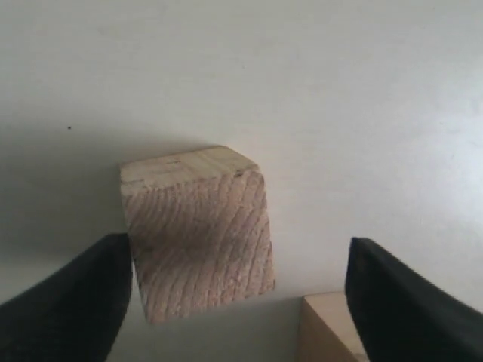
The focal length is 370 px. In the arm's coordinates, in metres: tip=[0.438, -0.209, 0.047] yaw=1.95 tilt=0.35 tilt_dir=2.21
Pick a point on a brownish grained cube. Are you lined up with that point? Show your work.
Brownish grained cube: pixel (195, 205)
Spot straight below the gripper: (233, 245)
Gap right in the image ~ -0.013 m
Gap up in the image ~ 0.016 m
Image right, in the arm's axes = (cos(yaw), sin(yaw)) = (cos(1.95), sin(1.95)) = (-0.370, 0.929)
Image up, in the arm's axes = (-sin(yaw), cos(yaw)) = (-0.929, -0.370)
Move = gap right * image right + gap up * image up = -0.013 * (-0.370, 0.929) + 0.016 * (-0.929, -0.370) = (-0.010, -0.018) m
New position = tip + move = (0.438, -0.209) + (-0.010, -0.018) = (0.428, -0.227) m
Distance to move = sqrt((-0.010)**2 + (-0.018)**2) = 0.021 m
Lined up (within 0.02 m)? 0.021 >= 0.02, so no
